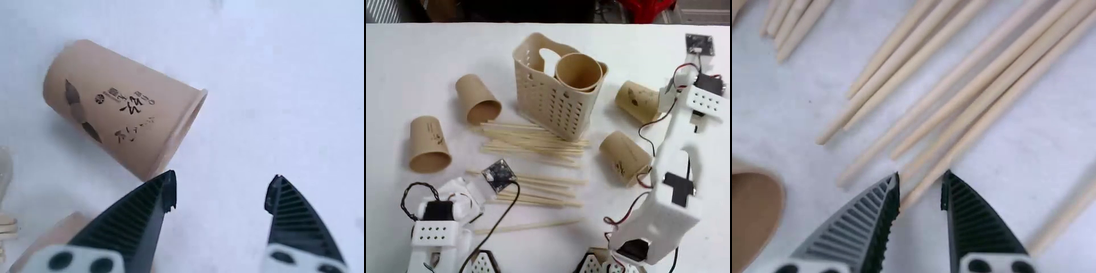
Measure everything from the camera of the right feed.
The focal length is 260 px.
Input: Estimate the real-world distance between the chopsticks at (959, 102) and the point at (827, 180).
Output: around 9.5 centimeters
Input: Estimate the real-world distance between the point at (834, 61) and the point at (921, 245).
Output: around 11.6 centimeters
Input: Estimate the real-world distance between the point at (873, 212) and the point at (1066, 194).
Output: around 9.4 centimeters
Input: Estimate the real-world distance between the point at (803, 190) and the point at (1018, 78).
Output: around 14.4 centimeters
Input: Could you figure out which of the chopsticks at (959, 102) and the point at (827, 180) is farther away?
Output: the point at (827, 180)
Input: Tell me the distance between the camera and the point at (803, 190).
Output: around 16.9 centimeters
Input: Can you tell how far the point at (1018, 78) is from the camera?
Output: around 11.9 centimeters
